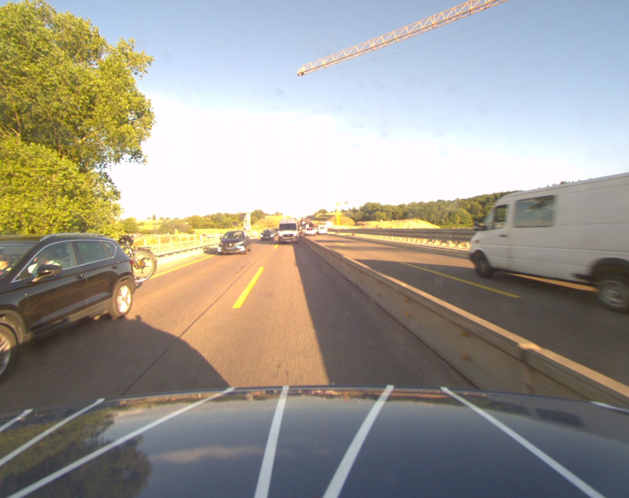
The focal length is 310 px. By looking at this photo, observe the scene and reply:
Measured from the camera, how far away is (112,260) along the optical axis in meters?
5.42

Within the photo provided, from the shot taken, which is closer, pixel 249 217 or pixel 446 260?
pixel 446 260

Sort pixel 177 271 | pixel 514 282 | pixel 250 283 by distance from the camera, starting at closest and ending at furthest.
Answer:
1. pixel 514 282
2. pixel 250 283
3. pixel 177 271

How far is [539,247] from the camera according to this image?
695 cm

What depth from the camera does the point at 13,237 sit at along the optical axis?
21544 mm

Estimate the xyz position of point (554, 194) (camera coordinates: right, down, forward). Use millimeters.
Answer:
(4752, -1114, 6632)

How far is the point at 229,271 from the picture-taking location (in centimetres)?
1233

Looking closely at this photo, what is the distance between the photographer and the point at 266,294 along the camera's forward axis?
8006 millimetres

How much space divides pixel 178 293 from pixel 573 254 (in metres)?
8.85

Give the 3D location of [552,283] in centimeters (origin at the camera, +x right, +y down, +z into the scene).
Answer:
(474, 68, 678)

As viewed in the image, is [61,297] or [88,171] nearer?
[61,297]

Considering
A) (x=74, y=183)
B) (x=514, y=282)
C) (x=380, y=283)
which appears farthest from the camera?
(x=74, y=183)

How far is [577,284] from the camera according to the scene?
6.18 m

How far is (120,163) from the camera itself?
2449cm

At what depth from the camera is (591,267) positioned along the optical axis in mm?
5863

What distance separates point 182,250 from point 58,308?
16152 millimetres

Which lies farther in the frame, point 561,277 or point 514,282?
point 514,282

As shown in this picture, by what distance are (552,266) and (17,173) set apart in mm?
30577

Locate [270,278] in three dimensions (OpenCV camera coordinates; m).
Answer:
(-1.54, 0.98, 10.23)

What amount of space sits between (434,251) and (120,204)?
31392 millimetres

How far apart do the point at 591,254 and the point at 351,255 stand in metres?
11.4

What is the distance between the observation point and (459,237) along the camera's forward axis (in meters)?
18.8

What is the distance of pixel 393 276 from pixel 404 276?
35 centimetres
